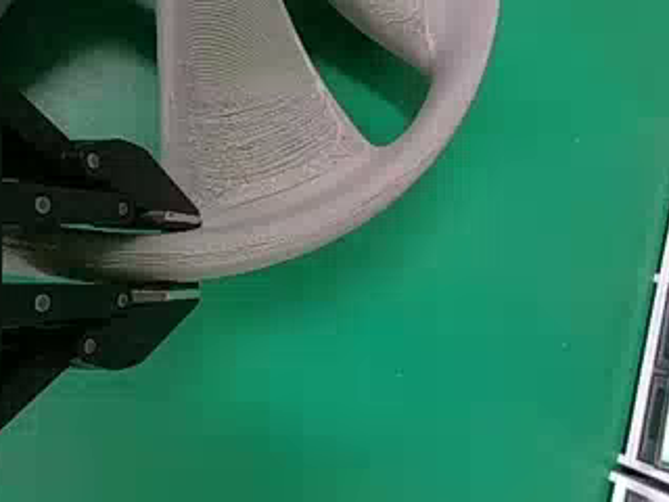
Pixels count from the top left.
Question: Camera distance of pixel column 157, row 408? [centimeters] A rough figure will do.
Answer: 21 cm.

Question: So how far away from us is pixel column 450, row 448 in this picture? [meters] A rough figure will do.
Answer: 0.28 m.

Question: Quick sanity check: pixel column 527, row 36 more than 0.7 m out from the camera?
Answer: Nope.

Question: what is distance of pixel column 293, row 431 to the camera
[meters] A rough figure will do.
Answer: 0.23 m.

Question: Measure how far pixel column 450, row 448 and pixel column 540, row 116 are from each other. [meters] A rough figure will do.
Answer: 0.24 m.

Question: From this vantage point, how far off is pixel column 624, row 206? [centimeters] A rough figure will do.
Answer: 36 cm.

